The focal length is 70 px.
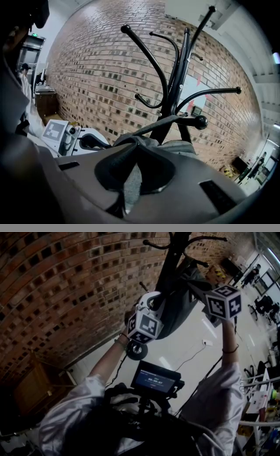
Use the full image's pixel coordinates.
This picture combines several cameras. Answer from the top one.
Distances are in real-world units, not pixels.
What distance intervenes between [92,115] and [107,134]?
0.273 metres

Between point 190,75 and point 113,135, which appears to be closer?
point 190,75

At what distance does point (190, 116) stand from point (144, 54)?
2.130 ft

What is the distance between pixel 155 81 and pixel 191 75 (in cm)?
31.3

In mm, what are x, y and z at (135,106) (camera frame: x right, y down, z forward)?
(-41, -43, 553)

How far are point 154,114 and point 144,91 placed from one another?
21.2 centimetres

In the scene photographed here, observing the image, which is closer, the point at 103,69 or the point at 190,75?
the point at 190,75

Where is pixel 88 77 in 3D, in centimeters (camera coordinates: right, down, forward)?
(-57.5, -37.9, 57.8)

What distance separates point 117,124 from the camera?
617 millimetres

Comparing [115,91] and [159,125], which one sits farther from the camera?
[115,91]

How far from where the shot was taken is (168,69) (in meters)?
0.450

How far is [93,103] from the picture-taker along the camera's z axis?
0.622 metres

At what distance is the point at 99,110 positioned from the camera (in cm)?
62.5

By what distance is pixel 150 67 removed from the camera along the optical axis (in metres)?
0.471

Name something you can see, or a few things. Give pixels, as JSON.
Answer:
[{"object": "bag", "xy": [131, 183]}]

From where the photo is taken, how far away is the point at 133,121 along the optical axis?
0.583 metres

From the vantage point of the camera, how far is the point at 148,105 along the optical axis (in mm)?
238

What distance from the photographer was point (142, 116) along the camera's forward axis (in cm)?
55.8
